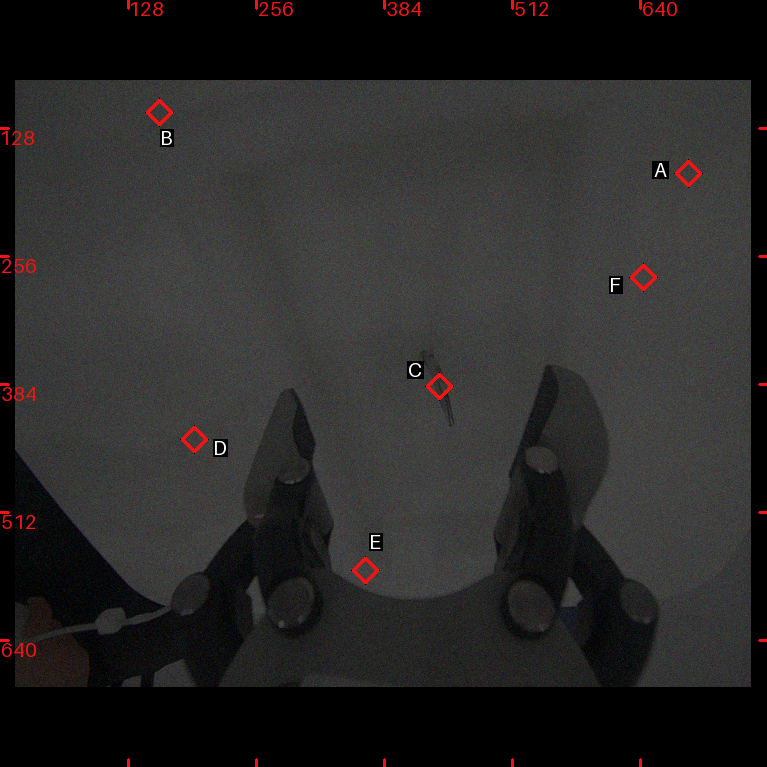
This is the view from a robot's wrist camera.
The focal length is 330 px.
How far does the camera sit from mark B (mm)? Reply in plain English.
The depth is 133 millimetres.
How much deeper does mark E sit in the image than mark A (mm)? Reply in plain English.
144 millimetres.
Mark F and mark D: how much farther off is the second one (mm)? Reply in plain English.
That's about 68 millimetres.
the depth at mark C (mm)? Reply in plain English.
Its depth is about 181 millimetres.
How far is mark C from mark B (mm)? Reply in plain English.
Approximately 182 millimetres.
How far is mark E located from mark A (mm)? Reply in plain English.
roughly 325 millimetres
